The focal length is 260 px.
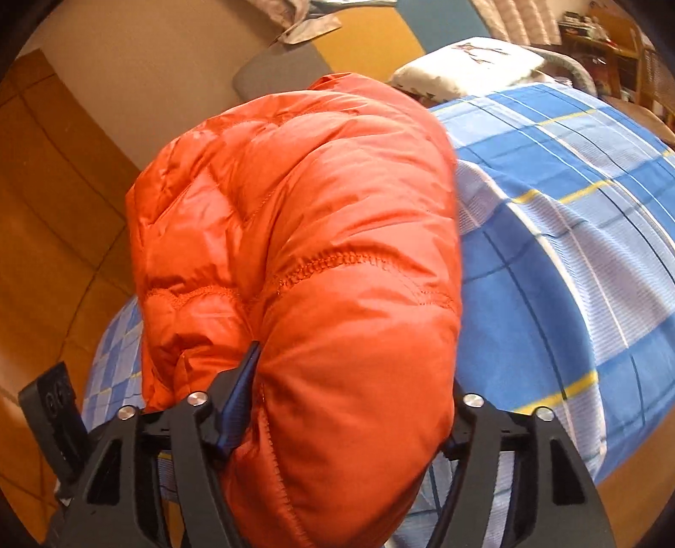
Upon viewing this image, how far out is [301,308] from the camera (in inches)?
3.35

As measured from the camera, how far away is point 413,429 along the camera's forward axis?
63mm

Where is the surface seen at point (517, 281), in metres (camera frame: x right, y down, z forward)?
(0.134, 0.004, 0.162)

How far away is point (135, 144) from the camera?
1.12m

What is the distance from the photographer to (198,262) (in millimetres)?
122

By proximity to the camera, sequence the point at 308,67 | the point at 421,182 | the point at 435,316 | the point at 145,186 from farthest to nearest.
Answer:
the point at 308,67 → the point at 145,186 → the point at 421,182 → the point at 435,316

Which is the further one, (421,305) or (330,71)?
(330,71)

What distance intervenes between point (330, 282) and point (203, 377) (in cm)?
8.0

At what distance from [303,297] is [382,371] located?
1.39 inches

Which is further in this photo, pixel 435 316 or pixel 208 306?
pixel 208 306

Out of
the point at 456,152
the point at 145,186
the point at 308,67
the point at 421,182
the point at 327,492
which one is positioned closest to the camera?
the point at 327,492

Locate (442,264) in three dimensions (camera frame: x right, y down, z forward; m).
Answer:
(0.040, -0.004, 0.094)

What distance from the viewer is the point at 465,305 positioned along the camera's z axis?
177mm

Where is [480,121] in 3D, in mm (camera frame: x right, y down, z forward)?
(218, -237, 310)

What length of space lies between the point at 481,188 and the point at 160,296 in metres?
0.27

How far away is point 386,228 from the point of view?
0.301 ft

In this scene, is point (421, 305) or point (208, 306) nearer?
point (421, 305)

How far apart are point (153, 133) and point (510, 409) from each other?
71.44 inches

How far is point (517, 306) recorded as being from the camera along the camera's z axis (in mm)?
153

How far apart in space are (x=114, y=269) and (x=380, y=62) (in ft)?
5.03

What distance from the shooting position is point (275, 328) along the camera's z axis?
0.293 ft

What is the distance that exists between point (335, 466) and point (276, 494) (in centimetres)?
2.9

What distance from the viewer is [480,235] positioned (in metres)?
0.20
